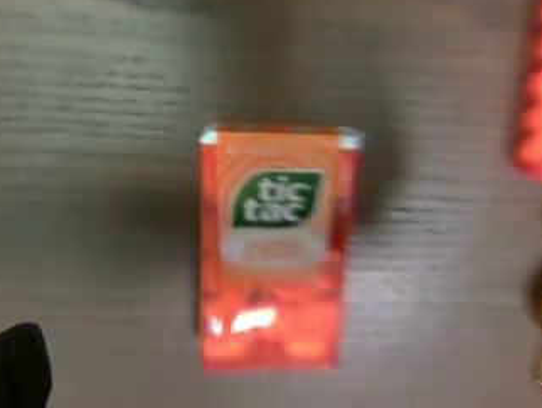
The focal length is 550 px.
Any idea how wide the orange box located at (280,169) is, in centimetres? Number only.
3.6
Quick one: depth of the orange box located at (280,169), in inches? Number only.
5.3
